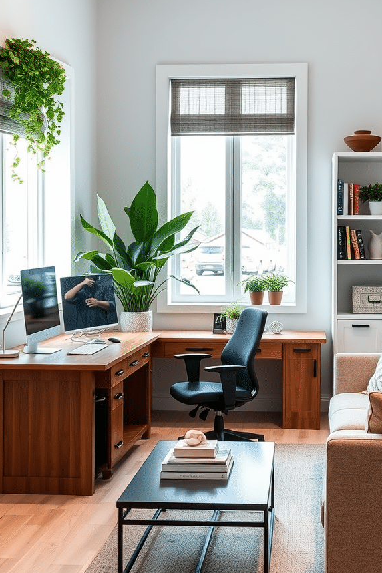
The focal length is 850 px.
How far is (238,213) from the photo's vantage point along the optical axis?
6.37m

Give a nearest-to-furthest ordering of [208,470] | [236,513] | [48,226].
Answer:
[208,470]
[236,513]
[48,226]

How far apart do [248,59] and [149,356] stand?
2322mm

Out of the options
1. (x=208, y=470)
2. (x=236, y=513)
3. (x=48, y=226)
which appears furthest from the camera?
(x=48, y=226)

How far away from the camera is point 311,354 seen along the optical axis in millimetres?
5739

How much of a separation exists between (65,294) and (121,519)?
2.10 meters

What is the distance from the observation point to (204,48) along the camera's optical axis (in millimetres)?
6241

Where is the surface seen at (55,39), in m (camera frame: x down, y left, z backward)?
(-1.63, 0.89, -5.58)

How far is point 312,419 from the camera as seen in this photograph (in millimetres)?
5748

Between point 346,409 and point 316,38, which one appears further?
point 316,38

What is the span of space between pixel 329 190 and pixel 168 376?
6.02 ft

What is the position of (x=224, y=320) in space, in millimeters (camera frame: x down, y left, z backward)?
(238, -235, -5979)

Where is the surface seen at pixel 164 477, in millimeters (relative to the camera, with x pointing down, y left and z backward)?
(749, 103, -3341)

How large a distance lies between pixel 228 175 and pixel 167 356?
4.90 feet

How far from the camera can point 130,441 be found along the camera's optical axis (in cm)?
509

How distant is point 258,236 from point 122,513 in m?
3.54

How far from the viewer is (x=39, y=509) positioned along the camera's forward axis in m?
4.19

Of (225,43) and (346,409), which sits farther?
(225,43)

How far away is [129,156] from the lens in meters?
6.38

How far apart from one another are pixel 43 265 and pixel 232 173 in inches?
62.7

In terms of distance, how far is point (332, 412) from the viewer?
4392 millimetres

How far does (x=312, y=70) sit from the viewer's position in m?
6.12

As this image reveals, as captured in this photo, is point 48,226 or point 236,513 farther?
point 48,226
